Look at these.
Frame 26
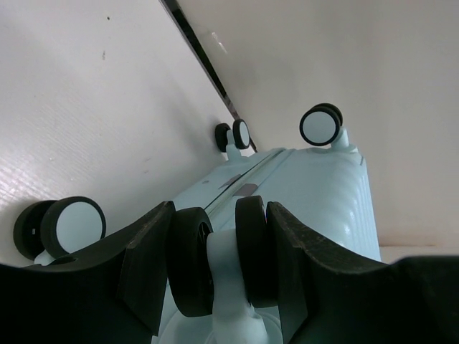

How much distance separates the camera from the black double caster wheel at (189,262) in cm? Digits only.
12.4
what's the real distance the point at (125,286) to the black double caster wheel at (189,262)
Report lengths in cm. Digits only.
4.6
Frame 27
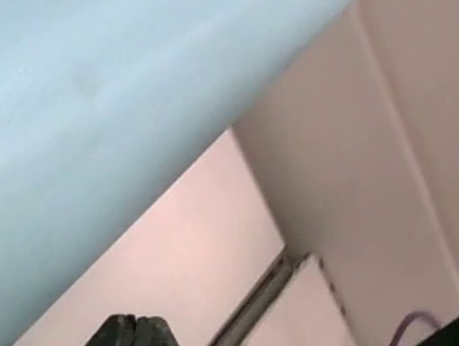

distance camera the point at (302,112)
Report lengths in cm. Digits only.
69.3
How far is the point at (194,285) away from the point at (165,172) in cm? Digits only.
40.8
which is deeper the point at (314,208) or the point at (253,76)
point at (314,208)
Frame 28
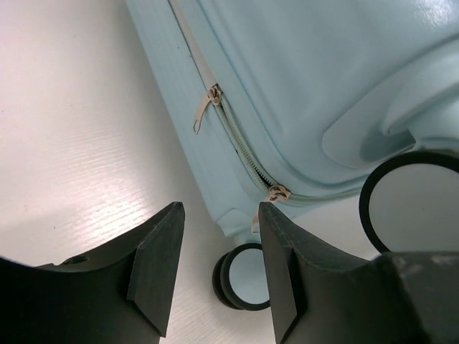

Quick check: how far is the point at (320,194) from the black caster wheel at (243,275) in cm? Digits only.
12.2
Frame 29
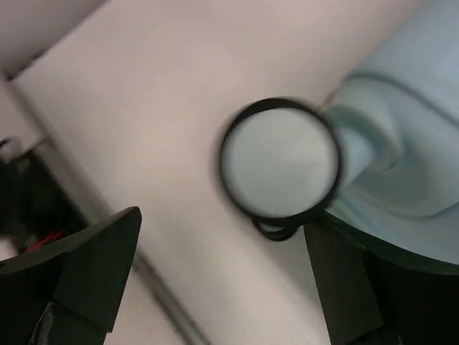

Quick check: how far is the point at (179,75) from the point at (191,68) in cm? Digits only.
2.0
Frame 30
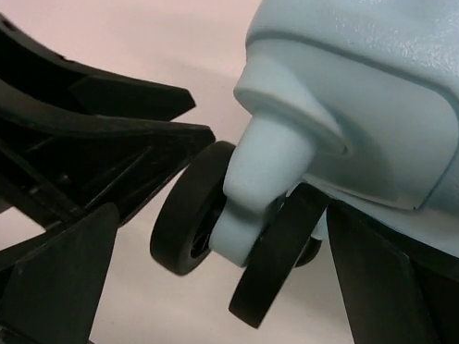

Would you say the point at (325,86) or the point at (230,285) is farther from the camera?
point at (230,285)
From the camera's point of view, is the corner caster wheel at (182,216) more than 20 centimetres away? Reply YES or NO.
NO
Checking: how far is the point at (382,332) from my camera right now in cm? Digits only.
9.6
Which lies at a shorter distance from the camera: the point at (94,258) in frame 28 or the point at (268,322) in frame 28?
point at (94,258) in frame 28
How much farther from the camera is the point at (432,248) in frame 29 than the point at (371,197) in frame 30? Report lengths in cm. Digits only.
17.5
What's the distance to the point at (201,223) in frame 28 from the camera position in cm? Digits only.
28.1
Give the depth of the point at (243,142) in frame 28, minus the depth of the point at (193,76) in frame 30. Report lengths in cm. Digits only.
-21.8
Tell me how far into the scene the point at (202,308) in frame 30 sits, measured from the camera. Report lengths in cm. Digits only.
33.2
